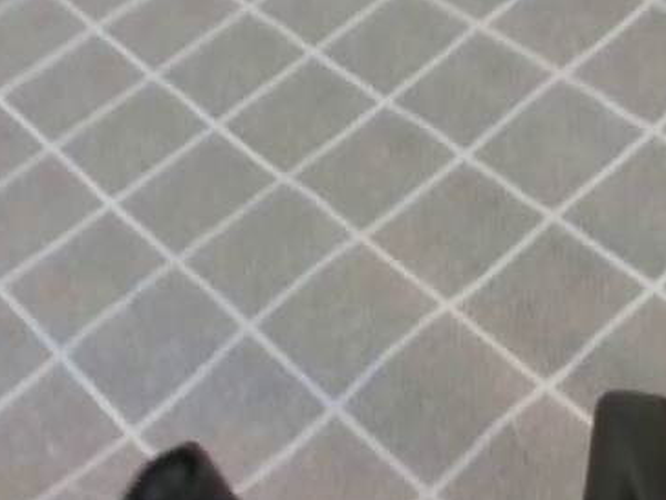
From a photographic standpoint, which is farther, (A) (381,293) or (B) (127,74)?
(B) (127,74)

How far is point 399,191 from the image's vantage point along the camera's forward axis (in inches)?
14.95

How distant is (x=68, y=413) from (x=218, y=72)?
15.0cm

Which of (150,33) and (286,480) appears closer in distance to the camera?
(286,480)

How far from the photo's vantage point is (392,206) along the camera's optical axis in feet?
1.236

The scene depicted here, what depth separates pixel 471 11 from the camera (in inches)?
16.75

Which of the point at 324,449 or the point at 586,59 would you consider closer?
the point at 324,449

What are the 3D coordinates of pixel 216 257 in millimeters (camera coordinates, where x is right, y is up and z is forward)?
(-39, -2, 374)

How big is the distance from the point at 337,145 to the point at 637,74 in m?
0.107

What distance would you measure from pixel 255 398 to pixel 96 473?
0.053 m

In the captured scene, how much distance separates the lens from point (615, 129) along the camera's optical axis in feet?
1.249

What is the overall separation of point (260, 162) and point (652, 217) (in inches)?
5.30

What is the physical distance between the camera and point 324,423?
33.3 centimetres

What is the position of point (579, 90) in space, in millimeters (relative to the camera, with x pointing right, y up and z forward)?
(86, 56, 393)

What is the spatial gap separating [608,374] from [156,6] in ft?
0.794

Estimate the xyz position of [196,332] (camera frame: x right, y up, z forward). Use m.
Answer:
(-0.044, -0.027, 0.357)

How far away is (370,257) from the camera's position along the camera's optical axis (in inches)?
14.41

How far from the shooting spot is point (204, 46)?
0.437m

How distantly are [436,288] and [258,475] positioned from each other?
0.270ft

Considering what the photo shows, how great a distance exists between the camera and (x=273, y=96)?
41.6 cm

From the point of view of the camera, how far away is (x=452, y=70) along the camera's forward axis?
1.344ft
